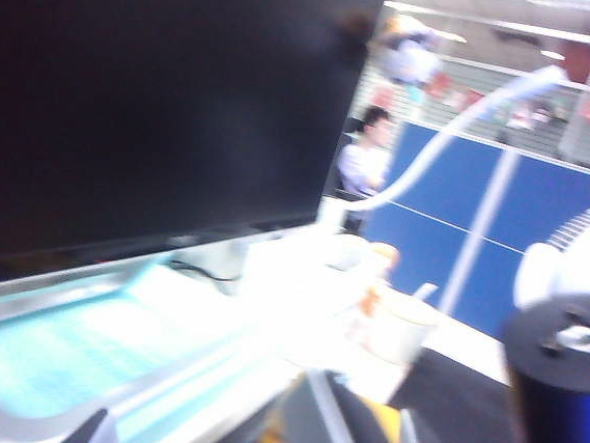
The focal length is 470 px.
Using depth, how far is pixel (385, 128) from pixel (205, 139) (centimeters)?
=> Best guess: 272.9 cm.
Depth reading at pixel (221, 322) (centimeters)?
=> About 43.8 cm.
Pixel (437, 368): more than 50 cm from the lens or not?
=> Yes
